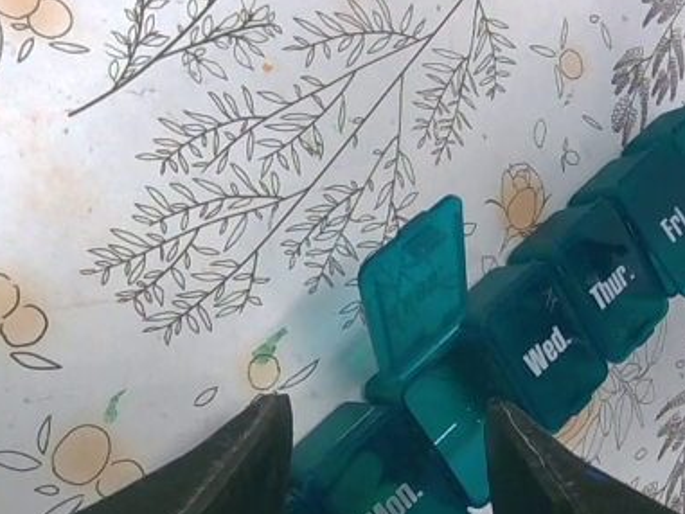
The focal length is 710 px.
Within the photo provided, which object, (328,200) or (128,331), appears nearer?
(128,331)

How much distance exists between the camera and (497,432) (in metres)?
0.128

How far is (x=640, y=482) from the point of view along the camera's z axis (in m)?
0.217

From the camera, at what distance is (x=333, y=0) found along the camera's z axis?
0.596 feet

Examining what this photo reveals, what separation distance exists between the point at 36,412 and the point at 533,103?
0.504 ft

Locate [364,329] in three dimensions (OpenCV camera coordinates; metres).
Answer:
(0.006, 0.019, 0.178)

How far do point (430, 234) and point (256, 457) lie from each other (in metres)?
0.054

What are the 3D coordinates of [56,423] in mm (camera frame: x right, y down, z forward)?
(-59, 34, 146)

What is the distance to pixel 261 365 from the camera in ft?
0.545

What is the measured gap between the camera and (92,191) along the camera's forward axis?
15.4cm

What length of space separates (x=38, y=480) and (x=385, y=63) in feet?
0.419

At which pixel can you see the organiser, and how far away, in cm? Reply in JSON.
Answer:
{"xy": [543, 351], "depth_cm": 17.3}

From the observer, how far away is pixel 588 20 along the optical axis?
0.720 ft

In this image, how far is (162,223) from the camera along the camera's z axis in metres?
0.159

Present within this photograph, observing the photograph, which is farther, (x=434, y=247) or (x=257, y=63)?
(x=257, y=63)

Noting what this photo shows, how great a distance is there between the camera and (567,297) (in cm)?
17.8

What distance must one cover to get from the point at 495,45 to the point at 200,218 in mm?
99
